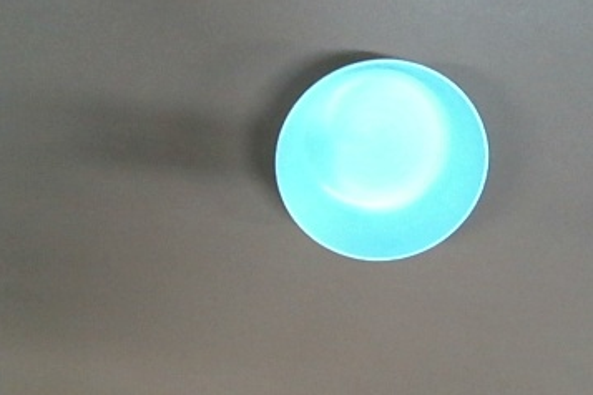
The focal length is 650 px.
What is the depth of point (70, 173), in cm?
40.4
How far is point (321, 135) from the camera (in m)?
0.39
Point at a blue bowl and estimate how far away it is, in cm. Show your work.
Position in the image: (381, 145)
Edge pixels: (289, 113), (474, 206)
Size in the image = √((474 − 289)² + (206 − 113)²) = 207 px
Real size ≈ 11.9 cm
Distance from the camera = focal length × real size / size in the image = 650 × 11.9 / 207 = 37.4 cm
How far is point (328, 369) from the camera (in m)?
0.46
